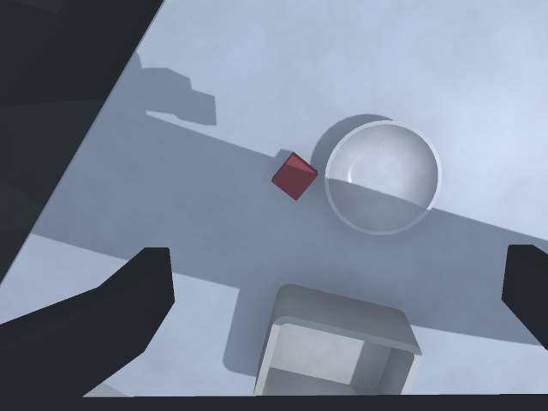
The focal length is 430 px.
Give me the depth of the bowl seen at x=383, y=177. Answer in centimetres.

34.7cm

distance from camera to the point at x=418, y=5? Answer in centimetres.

31.3cm

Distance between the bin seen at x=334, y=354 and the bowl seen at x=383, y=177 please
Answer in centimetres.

17.2cm

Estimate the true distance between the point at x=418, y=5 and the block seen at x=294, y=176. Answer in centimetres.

15.8cm

